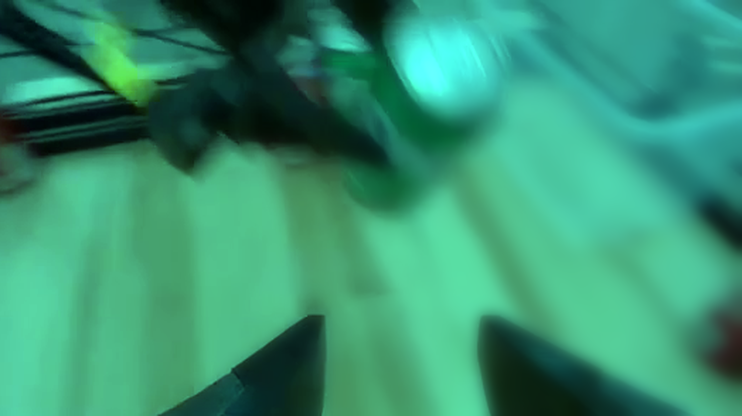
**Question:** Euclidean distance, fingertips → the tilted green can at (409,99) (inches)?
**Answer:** 4.7

